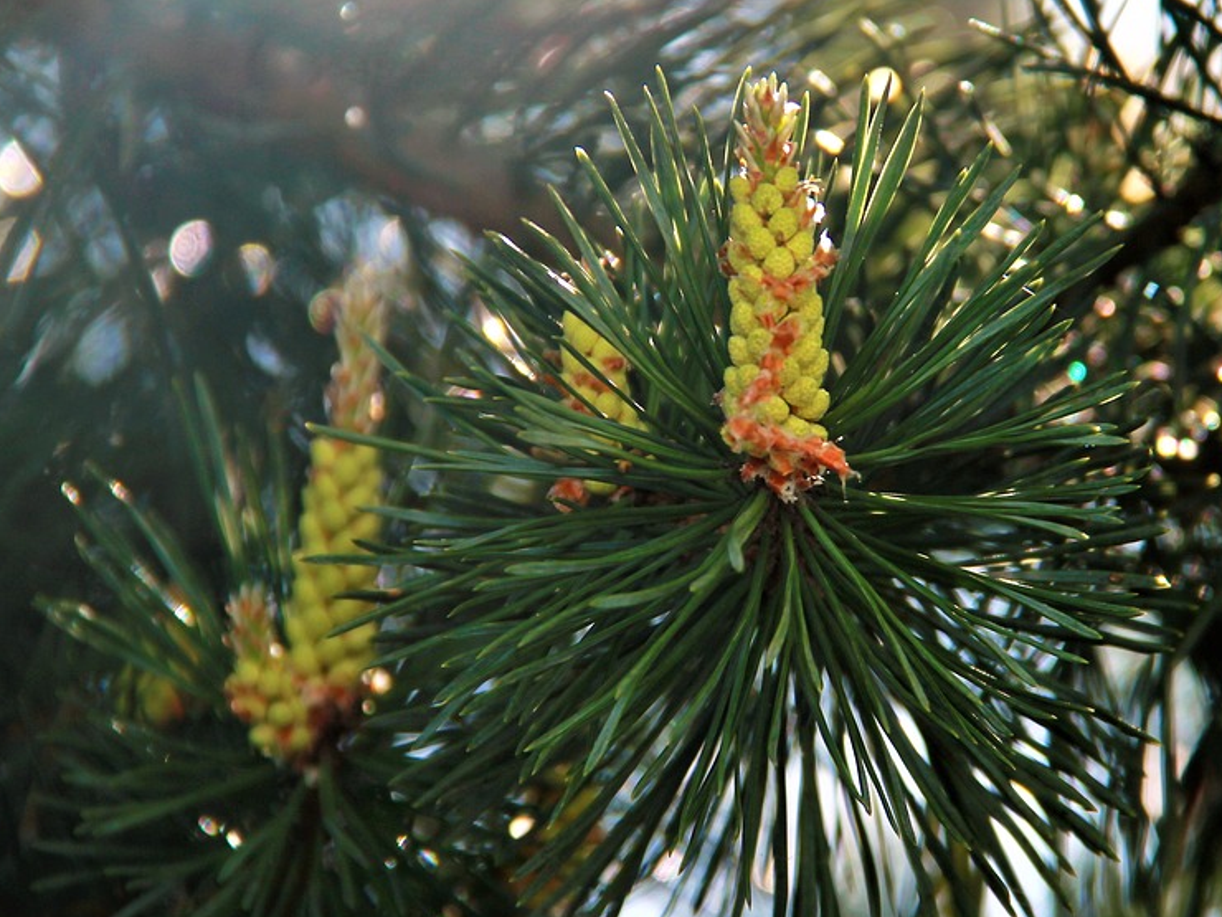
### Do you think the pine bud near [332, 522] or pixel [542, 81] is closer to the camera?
The pine bud near [332, 522]

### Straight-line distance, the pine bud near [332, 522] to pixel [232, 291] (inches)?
3.7 inches

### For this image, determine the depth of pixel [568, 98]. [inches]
12.6 inches

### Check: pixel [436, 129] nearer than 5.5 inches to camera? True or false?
False

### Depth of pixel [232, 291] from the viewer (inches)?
12.6 inches

